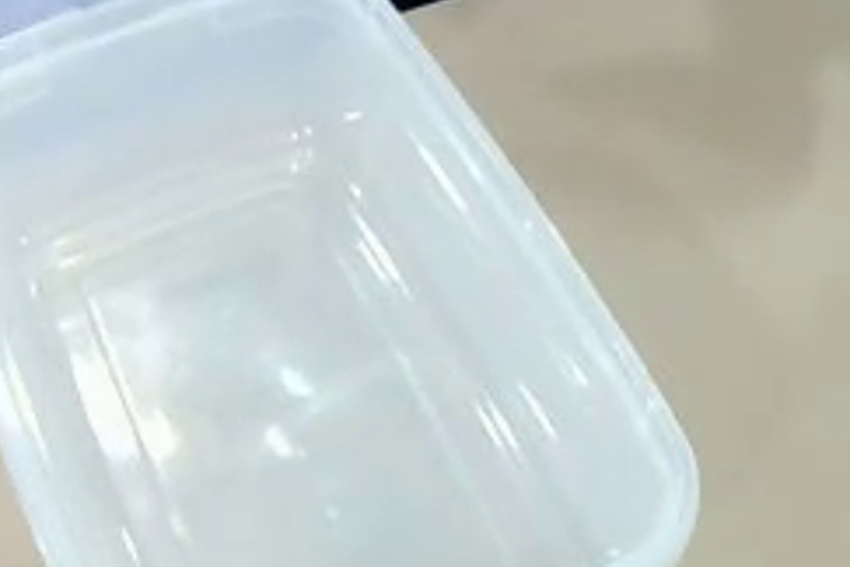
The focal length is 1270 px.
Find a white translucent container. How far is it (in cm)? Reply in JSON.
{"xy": [348, 453], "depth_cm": 53.2}
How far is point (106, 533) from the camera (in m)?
0.472
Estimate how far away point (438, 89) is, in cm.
49.8
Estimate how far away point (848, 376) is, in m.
0.596
